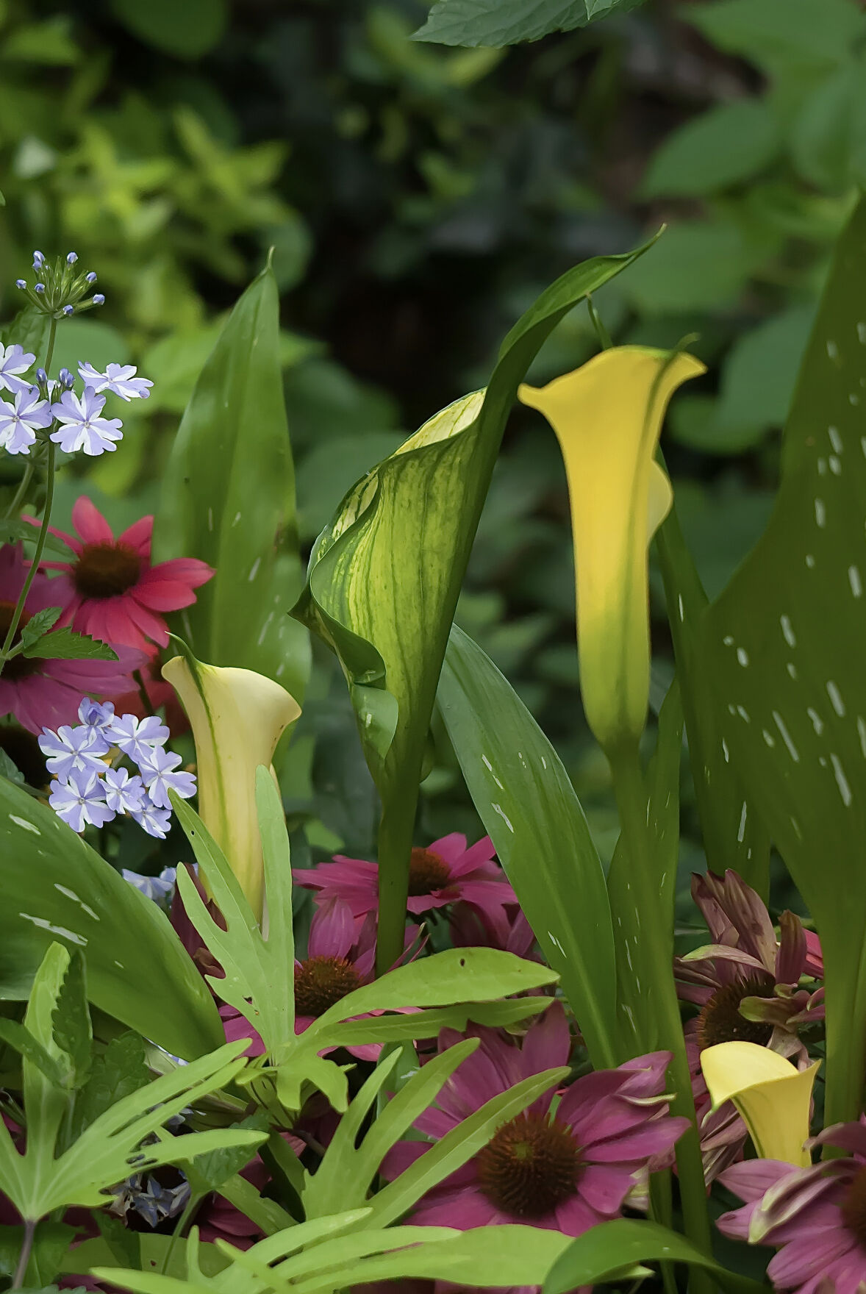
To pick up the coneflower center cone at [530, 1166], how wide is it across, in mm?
27 mm
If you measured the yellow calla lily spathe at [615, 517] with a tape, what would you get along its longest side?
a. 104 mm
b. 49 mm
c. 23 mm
a
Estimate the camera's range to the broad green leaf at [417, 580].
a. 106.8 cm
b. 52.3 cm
b
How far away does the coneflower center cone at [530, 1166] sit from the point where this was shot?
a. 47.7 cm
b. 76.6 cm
a
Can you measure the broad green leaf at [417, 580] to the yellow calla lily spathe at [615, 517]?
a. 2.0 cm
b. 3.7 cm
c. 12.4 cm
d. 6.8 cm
d
